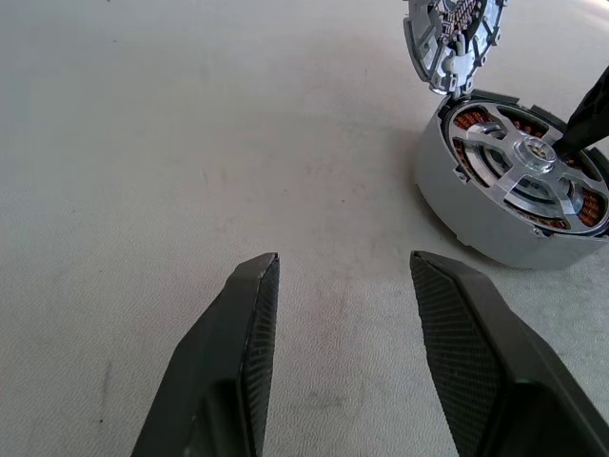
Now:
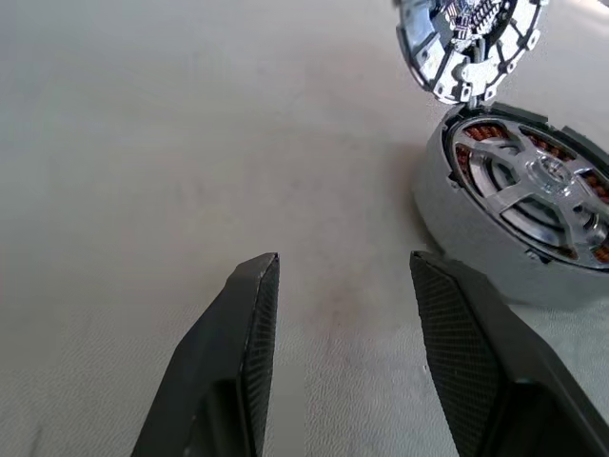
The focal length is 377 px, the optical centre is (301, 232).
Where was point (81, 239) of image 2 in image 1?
[121, 222]
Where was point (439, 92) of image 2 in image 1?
[435, 82]
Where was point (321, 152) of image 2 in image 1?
[328, 141]
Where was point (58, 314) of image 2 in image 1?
[109, 286]
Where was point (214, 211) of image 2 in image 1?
[236, 196]
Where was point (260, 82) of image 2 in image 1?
[269, 76]
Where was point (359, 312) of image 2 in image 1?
[368, 282]
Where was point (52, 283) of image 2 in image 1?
[101, 260]
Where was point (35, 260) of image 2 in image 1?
[84, 240]
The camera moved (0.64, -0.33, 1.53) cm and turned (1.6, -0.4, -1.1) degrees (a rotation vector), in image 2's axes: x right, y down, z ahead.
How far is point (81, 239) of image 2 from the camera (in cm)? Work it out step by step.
Match in image 1: (121, 222)
Lens distortion: small
With the camera's turn undone = (121, 222) rotated by (-1.6, 0.4, 1.1) degrees = (124, 229)
Disparity in x = 124 - 81 = 43 px
Pixels from centre = 124 - 301 = -177 px
Depth = (focal length · move right - pixels from centre · move ahead) / disparity = (377 · 0.64 - (-177) · 1.53) / 43 = (241.28 - (-270.81)) / 43 = 512.09 / 43 = 11.9 cm
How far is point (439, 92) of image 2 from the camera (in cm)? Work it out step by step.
Match in image 1: (435, 82)
Lens distortion: small
With the camera's turn undone = (435, 82) rotated by (-1.6, 0.4, 1.1) degrees = (439, 96)
Disparity in y = 96 - 92 = 4 px, too small to triangulate
Depth ≈ 14.7 cm
